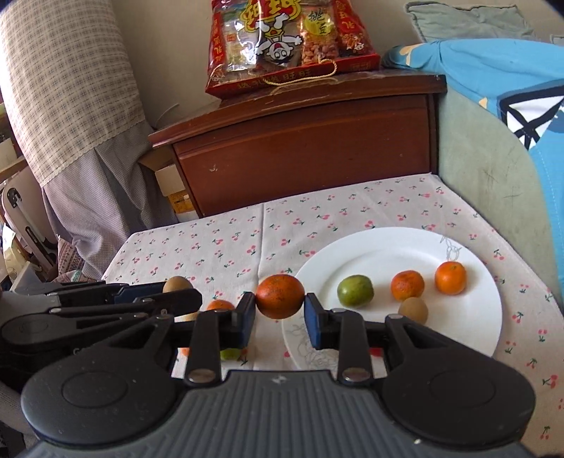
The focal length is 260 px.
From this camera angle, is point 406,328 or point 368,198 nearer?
point 406,328

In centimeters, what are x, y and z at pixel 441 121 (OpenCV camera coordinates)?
(26.1, -18.5, 33.2)

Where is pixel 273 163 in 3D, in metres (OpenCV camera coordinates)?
(-0.008, -0.118, 0.412)

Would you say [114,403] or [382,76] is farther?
[382,76]

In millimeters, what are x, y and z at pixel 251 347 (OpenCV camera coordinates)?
(-25, 100, 224)

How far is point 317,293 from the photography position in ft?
0.808

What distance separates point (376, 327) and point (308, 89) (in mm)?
335

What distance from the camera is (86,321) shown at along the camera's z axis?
0.314 feet

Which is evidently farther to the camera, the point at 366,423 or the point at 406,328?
the point at 406,328

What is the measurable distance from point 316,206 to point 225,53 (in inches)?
17.04

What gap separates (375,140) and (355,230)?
6.39 inches

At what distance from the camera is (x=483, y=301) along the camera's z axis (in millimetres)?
173

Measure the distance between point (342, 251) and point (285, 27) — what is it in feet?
1.546

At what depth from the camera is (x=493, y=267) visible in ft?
0.670

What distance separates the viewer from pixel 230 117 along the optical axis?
14.14 inches

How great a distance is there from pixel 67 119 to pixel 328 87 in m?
0.566

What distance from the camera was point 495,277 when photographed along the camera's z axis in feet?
0.639

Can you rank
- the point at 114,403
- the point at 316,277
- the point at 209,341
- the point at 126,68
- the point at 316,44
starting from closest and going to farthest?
the point at 114,403
the point at 209,341
the point at 316,277
the point at 316,44
the point at 126,68

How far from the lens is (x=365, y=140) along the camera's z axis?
0.372 metres

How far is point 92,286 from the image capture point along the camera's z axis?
0.540ft

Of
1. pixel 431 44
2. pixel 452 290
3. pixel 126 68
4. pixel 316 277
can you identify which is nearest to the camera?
pixel 452 290

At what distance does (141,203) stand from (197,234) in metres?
0.281

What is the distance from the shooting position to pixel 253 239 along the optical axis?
357 mm
